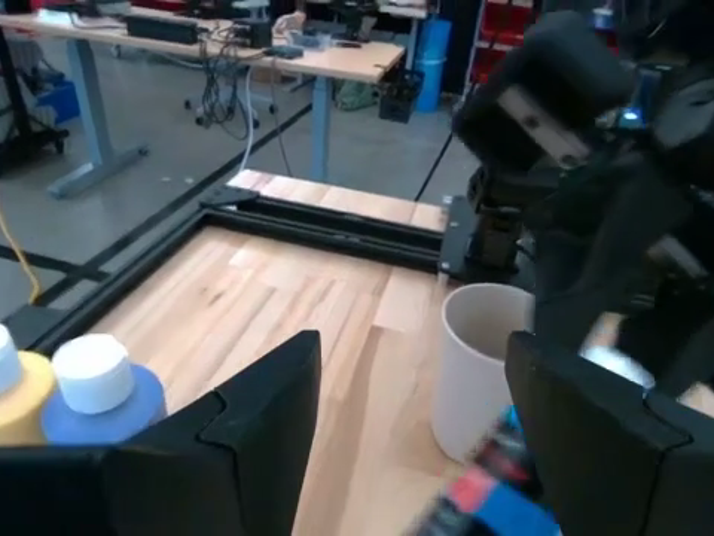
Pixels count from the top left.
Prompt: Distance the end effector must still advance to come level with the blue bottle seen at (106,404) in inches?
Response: In the gripper's forward direction, the gap from the tips to the blue bottle seen at (106,404) measures 2.9 inches.

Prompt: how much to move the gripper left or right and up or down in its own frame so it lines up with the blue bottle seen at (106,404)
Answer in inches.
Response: The in-plane displacement from the gripper axis to the blue bottle seen at (106,404) amounts to 4.9 inches left and 2.6 inches down.

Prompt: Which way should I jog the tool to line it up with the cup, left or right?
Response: To reach the cup, the hand has to go right.

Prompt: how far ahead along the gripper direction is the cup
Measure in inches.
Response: The remaining forward travel before the fingers are even with the cup is 9.0 inches.

